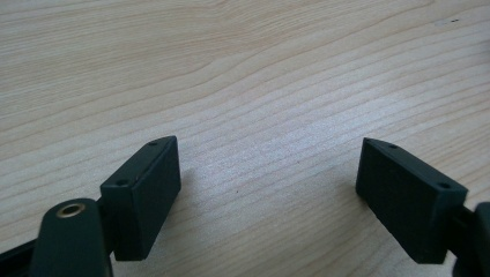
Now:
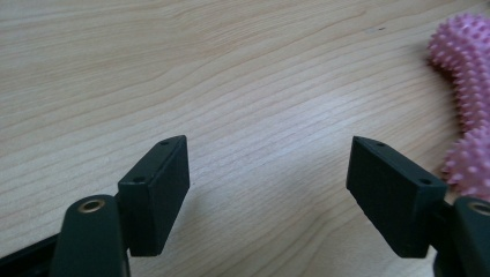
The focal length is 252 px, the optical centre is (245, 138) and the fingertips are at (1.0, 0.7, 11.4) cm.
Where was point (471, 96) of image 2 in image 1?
out of view
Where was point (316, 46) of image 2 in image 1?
[376, 40]
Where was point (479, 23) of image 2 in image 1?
out of view
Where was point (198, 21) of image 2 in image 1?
[243, 9]
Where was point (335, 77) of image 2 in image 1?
[399, 76]
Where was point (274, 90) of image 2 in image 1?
[328, 89]
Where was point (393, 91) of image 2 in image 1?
[472, 95]
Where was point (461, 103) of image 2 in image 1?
out of view
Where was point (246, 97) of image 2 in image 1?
[296, 95]
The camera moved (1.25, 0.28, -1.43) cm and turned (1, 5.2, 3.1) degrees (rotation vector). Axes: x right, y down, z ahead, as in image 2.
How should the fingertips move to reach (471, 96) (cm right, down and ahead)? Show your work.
In image 1: out of view, so can't triangulate
Depth ≈ 13.6 cm
Right of the camera ≈ 12.4 cm
Down from the camera ≈ -2.3 cm
From the fingertips = (right, down, depth) - fingertips = (12.4, -2.3, 13.6) - (1.0, 0.7, 11.4) = (11.4, -3.0, 2.2) cm
Between the fingers? no
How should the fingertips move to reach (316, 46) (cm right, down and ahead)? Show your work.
In image 1: (376, 40)
Lens distortion: small
With the camera's turn undone = (376, 40) rotated by (-1, -5.2, -3.1) degrees = (342, 43)
Disparity in x = 342 - 316 = 26 px
Pixels from centre = 342 - 245 = 97 px
Depth = (focal length × move right - pixels from centre × move ahead) / disparity = (252 × 1.25 - 97 × (-1.43)) / 26 = (315 - (-138.71)) / 26 = 453.71 / 26 = 17.5 cm
Right of the camera = (x - centre x) × depth / focal length = (316 - 245) × 17.5 / 252 = 4.9 cm
Down from the camera = (y - centre y) × depth / focal length = (46 - 138) × 17.5 / 252 = -6.4 cm
From the fingertips = (right, down, depth) - fingertips = (4.9, -6.4, 17.5) - (1.0, 0.7, 11.4) = (3.9, -7.1, 6.1) cm
Between the fingers? no
